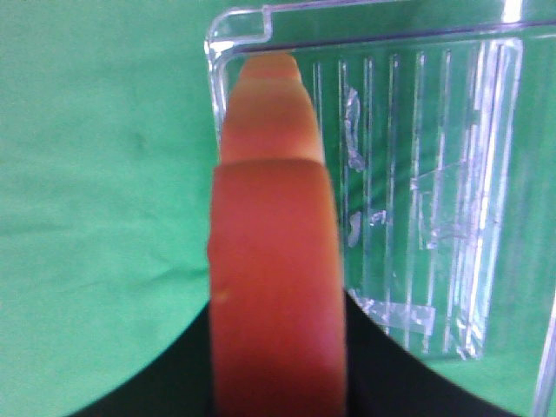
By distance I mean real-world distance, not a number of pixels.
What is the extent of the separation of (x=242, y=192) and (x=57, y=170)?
0.17 metres

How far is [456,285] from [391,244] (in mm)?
43

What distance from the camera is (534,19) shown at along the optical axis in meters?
0.18

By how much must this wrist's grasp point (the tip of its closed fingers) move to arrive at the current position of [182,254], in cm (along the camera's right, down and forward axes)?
(-4.8, 0.2, 10.0)

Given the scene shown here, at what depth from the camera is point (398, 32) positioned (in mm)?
182

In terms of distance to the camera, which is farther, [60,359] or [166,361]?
[60,359]

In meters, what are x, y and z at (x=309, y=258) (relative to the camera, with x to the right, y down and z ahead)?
(0.005, 0.010, 0.061)

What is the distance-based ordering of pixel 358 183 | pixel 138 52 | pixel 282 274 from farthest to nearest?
pixel 358 183 → pixel 138 52 → pixel 282 274

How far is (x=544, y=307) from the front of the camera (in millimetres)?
230

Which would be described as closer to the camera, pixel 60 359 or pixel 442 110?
pixel 442 110

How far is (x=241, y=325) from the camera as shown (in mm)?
60

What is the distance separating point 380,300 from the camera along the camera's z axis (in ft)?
0.75

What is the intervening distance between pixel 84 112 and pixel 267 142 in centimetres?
15.3

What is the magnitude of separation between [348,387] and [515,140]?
17.0 cm

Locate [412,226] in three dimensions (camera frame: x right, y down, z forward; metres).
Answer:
(0.068, 0.018, 0.214)

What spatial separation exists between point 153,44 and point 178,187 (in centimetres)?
6.5

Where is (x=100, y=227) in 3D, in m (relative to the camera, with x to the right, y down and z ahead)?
(-0.088, 0.019, 0.215)

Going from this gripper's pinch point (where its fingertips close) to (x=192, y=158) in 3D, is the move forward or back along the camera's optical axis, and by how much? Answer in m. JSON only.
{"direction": "forward", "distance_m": 0.081}

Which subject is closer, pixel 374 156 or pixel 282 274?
pixel 282 274

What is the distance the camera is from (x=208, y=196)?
209 millimetres

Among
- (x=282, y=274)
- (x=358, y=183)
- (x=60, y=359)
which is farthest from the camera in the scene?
(x=60, y=359)

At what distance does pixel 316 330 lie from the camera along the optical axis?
60 millimetres

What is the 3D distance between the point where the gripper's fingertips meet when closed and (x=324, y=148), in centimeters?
9.7

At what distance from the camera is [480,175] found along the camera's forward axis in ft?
0.67

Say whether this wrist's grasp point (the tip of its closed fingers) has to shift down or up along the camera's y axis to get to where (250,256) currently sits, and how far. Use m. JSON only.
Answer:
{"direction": "up", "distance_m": 0.022}

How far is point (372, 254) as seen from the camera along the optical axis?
21.9 centimetres

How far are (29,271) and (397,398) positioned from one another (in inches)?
8.57
